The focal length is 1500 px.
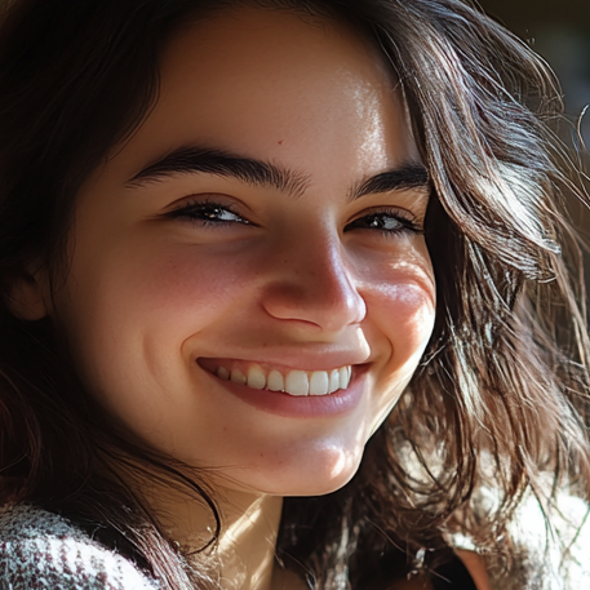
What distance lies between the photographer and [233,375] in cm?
75

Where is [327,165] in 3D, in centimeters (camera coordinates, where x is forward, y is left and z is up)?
(75, -2, 6)

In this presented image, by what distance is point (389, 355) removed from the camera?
795 millimetres

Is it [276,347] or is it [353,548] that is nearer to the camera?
[276,347]

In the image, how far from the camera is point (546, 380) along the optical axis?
0.97 meters

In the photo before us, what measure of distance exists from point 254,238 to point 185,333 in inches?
2.3

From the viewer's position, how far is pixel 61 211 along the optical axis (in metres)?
0.77

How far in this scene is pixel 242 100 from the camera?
2.45 ft

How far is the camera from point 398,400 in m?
0.94

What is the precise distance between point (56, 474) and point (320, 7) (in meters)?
0.28

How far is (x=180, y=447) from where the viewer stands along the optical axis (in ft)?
2.49

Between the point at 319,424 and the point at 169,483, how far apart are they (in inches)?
3.3

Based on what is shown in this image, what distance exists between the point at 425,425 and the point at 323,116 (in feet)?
0.93

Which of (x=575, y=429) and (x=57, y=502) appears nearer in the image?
(x=57, y=502)

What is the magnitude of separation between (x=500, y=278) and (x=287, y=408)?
205 mm

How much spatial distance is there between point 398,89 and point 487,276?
15 cm

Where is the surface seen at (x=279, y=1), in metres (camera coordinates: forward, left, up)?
(0.78, 0.01, 0.15)

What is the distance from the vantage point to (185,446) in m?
0.76

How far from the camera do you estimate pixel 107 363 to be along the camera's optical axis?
76 cm

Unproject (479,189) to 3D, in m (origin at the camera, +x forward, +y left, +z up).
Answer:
(0.84, -0.10, 0.06)

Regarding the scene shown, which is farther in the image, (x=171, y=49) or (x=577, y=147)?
(x=577, y=147)
